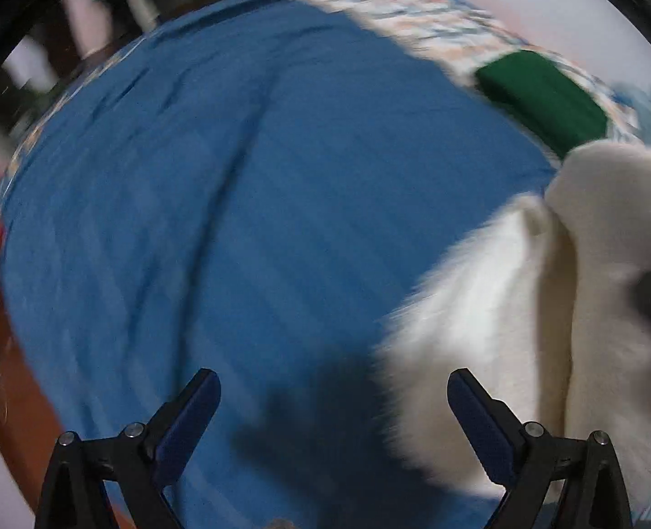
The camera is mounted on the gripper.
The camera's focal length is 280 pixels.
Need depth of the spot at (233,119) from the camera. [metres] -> ~0.261 m
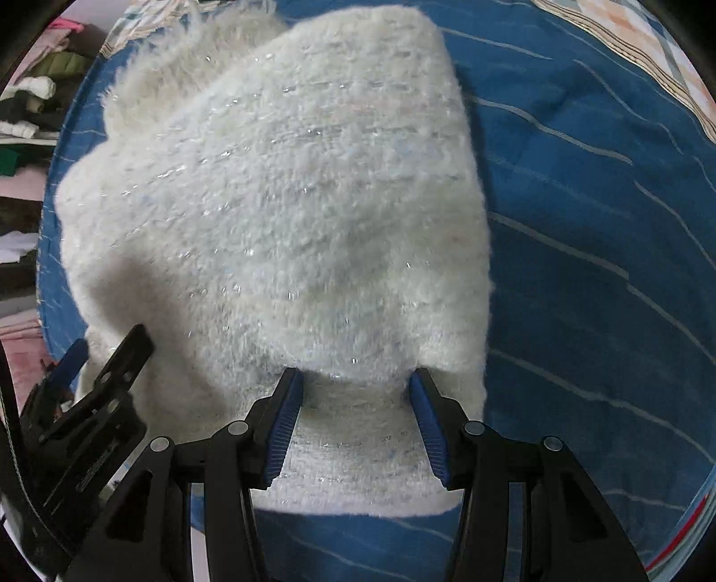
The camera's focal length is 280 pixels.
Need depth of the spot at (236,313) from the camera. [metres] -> ~0.117 m
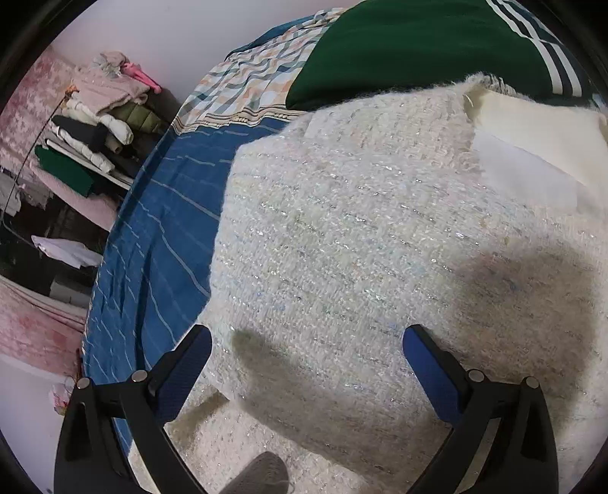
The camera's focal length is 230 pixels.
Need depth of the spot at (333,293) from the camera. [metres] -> ~0.120 m
